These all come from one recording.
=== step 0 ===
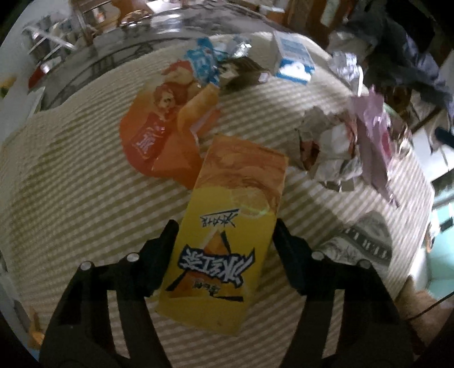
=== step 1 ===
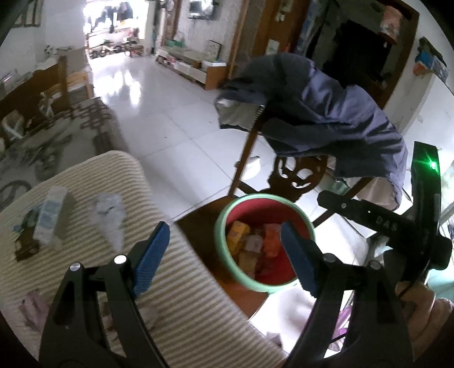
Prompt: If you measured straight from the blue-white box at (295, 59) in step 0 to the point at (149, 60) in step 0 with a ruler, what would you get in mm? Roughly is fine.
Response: Roughly 219 mm.

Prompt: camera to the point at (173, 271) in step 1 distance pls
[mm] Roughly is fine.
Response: I'd say 212 mm.

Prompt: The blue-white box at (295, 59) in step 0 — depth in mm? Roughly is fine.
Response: Close to 178 mm.

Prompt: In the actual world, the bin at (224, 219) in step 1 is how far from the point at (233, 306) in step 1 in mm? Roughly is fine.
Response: Roughly 186 mm in a straight line.

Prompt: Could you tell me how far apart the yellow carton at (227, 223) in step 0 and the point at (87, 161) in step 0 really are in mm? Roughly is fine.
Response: About 167 mm.

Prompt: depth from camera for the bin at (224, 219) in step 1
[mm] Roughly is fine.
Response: Estimated at 357 mm.

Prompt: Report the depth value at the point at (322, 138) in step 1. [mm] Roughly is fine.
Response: Approximately 375 mm.

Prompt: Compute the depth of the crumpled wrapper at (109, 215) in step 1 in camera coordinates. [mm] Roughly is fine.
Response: About 202 mm from the camera.

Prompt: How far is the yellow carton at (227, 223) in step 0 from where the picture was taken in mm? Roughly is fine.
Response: Roughly 99 mm.

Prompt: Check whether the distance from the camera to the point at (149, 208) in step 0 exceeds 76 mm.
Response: Yes.

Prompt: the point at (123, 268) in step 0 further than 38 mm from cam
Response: Yes.

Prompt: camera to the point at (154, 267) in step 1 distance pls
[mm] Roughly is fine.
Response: Approximately 83 mm.

